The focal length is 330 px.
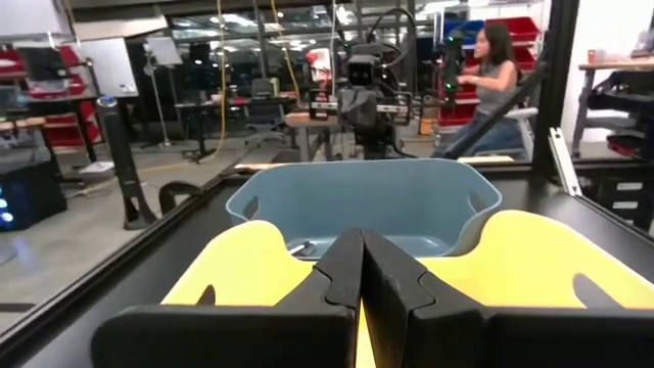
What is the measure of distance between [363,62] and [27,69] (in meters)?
4.431

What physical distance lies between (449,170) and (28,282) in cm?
265.4

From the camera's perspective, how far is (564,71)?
70.7cm

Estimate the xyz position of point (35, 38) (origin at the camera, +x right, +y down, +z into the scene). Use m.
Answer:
(-3.282, -1.665, 3.651)

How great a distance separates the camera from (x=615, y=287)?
19.0 cm

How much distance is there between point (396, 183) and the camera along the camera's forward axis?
0.530 metres

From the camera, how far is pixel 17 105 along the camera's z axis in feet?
11.261

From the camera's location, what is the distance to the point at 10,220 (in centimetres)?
281.4

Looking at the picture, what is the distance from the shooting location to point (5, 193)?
2.781m

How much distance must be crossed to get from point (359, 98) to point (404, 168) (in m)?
0.150

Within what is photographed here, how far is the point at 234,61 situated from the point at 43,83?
2.087m

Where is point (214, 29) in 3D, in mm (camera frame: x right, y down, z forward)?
(-1517, -2077, 4300)

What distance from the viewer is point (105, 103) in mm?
2683

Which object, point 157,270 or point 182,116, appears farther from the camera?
point 182,116

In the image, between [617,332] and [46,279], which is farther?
[46,279]

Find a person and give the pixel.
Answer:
(488, 71)

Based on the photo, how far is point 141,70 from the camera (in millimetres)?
4227

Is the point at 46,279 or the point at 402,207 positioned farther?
the point at 46,279
